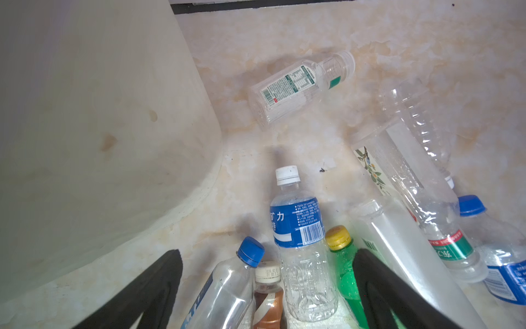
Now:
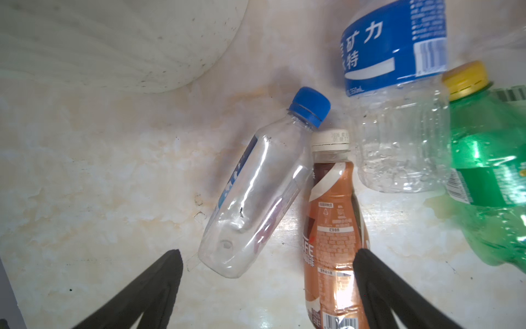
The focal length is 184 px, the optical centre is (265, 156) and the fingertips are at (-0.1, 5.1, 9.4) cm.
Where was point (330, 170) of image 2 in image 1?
[264, 300]
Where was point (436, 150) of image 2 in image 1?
[323, 290]
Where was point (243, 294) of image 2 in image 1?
out of view
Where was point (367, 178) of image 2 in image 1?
[289, 307]
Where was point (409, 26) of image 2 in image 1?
[296, 218]
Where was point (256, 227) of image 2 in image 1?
out of view
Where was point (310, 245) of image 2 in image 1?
out of view
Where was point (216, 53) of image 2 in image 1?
[192, 207]
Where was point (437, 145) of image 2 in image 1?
[323, 286]
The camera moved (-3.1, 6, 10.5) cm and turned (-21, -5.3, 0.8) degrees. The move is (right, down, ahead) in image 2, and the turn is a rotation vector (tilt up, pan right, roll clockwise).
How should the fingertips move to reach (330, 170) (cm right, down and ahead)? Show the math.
Same point in image 1: (264, 300)
Lens distortion: small
Corrected for the turn = (264, 300) rotated by (21, 5.3, -0.8) degrees = (281, 213)
Disparity in x = 281 − 330 = -49 px
Pixels from centre = 281 − 265 = 16 px
Depth = (focal length × move right − pixels from centre × move ahead) / disparity = (184 × (-3.1) − 16 × 10.5) / (-49) = (-570.4 − 168) / (-49) = -738.4 / (-49) = 15.1 cm
Right of the camera = (x − centre x) × depth / focal length = (330 − 265) × 15.1 / 184 = 5.3 cm
Down from the camera = (y − centre y) × depth / focal length = (170 − 156) × 15.1 / 184 = 1.1 cm
From the fingertips = (right, down, depth) − fingertips = (5.3, 1.1, 15.1) − (-0.1, 5.1, 9.4) = (5.4, -4.0, 5.7) cm
Between the fingers? no
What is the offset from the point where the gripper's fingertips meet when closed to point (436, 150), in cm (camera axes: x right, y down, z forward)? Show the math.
Same point in image 1: (323, 290)
Lens distortion: small
Corrected for the turn = (323, 290) rotated by (21, 5.3, -0.8) degrees = (332, 207)
Disparity in x = 332 − 436 = -104 px
Pixels from centre = 332 − 265 = 67 px
Depth = (focal length × move right − pixels from centre × move ahead) / disparity = (184 × (-3.1) − 67 × 10.5) / (-104) = (-570.4 − 703.5) / (-104) = -1273.9 / (-104) = 12.2 cm
Right of the camera = (x − centre x) × depth / focal length = (436 − 265) × 12.2 / 184 = 11.3 cm
Down from the camera = (y − centre y) × depth / focal length = (150 − 156) × 12.2 / 184 = -0.4 cm
From the fingertips = (right, down, depth) − fingertips = (11.3, -0.4, 12.2) − (-0.1, 5.1, 9.4) = (11.4, -5.5, 2.8) cm
Between the fingers? no
